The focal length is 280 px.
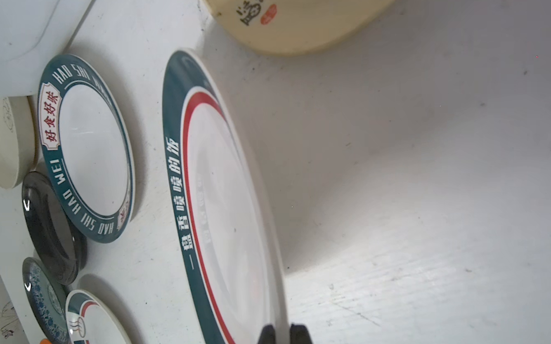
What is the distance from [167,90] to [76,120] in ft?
0.654

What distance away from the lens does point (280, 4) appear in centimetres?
16.2

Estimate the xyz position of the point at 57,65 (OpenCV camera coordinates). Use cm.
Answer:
(-21.6, -9.8, 28.2)

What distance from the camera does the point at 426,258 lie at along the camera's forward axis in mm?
146

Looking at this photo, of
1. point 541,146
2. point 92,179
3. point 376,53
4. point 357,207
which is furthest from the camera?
point 92,179

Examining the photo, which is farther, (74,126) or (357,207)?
(74,126)

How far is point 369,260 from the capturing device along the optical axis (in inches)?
6.47

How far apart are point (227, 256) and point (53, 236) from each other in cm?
36.7

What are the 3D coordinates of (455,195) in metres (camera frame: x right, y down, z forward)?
(0.088, 0.011, 0.134)

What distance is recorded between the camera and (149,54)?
0.231 m

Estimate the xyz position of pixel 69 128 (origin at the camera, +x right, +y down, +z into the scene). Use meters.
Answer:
(-0.231, -0.046, 0.317)

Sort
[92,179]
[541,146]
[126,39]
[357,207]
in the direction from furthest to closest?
[92,179]
[126,39]
[357,207]
[541,146]

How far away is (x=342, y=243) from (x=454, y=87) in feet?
0.324

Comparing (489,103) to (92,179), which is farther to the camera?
(92,179)

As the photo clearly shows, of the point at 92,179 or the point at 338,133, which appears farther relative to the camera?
the point at 92,179

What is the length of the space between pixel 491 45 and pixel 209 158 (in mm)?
149

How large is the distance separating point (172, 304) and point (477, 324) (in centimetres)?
26.4

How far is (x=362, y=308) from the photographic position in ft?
0.567

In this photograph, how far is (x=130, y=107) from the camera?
10.14 inches

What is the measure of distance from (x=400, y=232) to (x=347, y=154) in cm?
5.0

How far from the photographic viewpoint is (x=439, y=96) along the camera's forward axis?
0.427ft

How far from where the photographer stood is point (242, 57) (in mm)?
186

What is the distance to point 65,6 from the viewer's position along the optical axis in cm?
23.9
